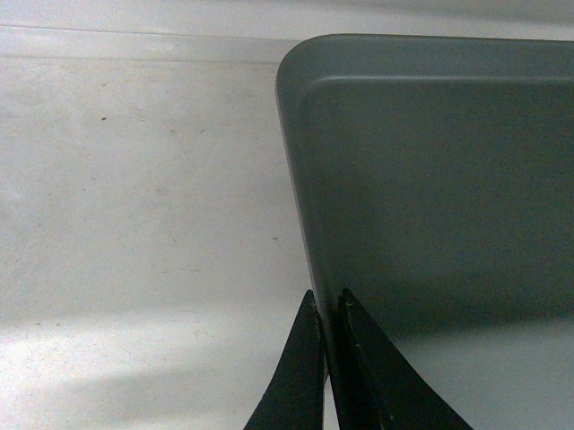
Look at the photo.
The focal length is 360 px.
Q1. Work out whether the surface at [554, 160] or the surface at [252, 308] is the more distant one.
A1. the surface at [252, 308]

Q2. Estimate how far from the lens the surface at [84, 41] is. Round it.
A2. around 26cm

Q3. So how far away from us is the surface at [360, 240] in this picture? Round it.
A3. around 12cm

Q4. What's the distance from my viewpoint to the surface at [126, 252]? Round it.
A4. around 20cm

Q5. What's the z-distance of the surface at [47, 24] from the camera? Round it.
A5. around 26cm

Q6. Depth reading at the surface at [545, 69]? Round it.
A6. around 18cm

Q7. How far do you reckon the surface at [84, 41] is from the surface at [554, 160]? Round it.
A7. around 31cm

